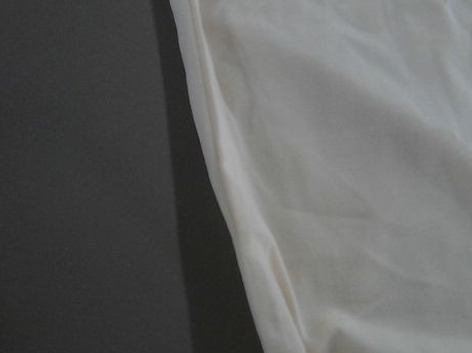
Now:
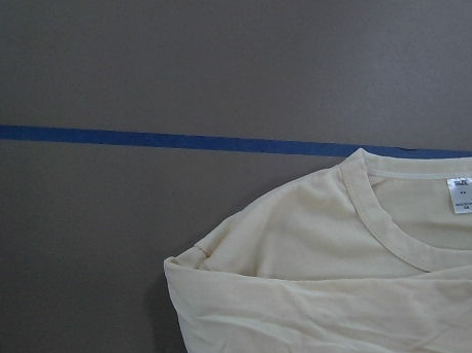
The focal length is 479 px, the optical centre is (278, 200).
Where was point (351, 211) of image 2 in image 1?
out of view
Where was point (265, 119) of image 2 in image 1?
out of view
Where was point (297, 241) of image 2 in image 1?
out of view
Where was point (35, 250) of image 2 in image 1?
out of view
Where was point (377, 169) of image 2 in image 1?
out of view
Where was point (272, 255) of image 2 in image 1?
out of view
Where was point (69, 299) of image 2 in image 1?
out of view
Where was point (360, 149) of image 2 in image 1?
out of view
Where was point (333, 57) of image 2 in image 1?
out of view
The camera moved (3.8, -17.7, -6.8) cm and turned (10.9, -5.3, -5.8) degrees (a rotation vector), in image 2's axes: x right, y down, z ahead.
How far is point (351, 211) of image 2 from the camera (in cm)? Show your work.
Same point in image 1: out of view, so can't triangulate
Depth by eye ≈ 32.5 cm
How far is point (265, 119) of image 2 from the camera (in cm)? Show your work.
Same point in image 1: out of view, so can't triangulate
Depth by eye ≈ 34.4 cm
